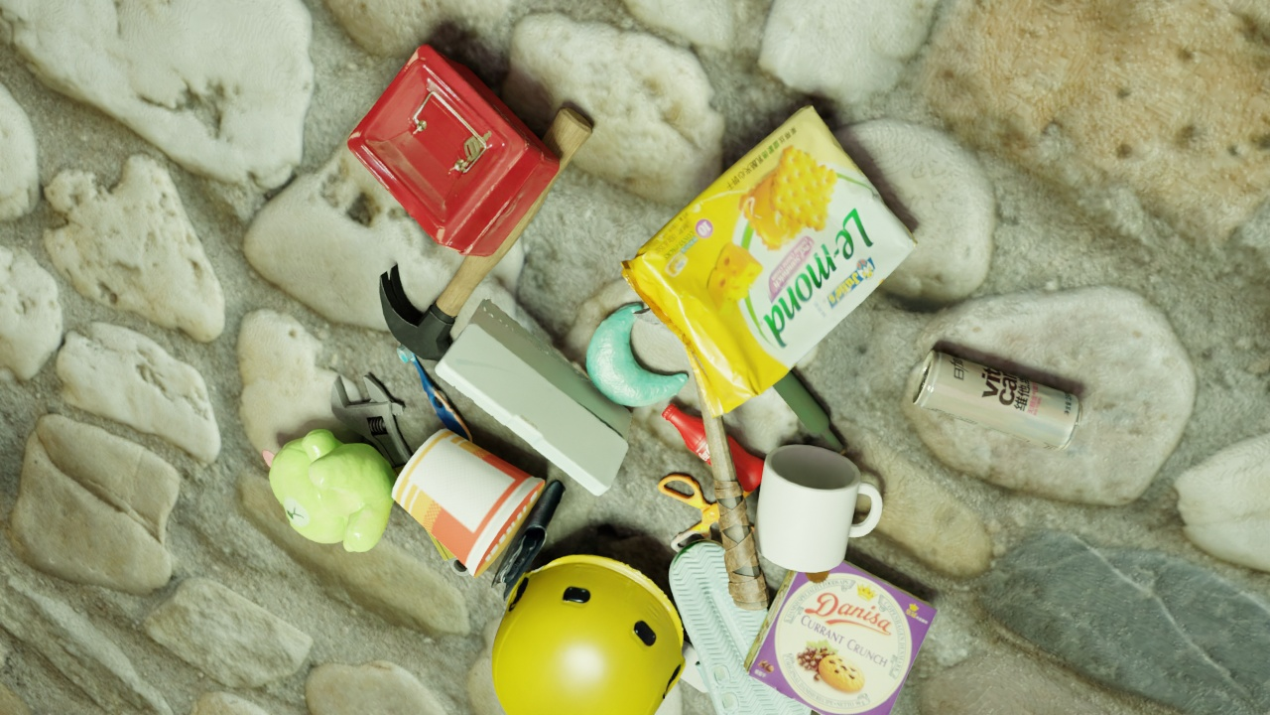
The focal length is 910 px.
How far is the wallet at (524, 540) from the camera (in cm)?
99.2
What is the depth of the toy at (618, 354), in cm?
91.8
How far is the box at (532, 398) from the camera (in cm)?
87.6
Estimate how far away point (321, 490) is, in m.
0.96
